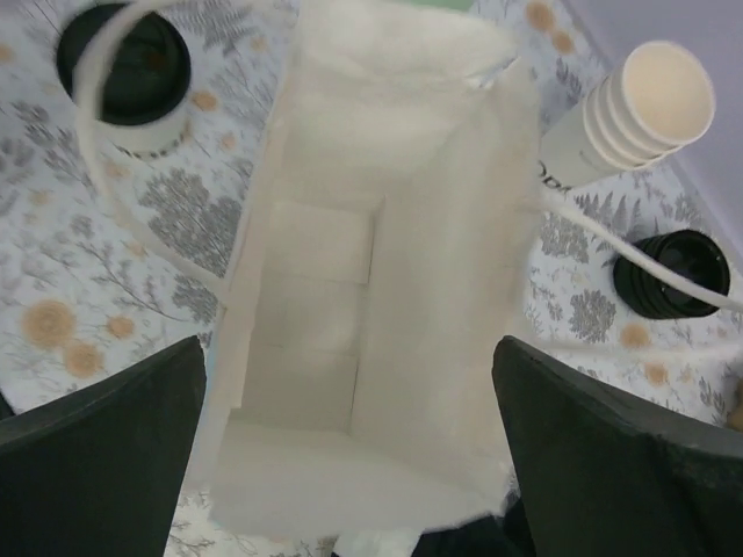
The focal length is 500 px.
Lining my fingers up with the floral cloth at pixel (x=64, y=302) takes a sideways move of 23.8 centimeters to the left.
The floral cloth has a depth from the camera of 41.6 centimeters.
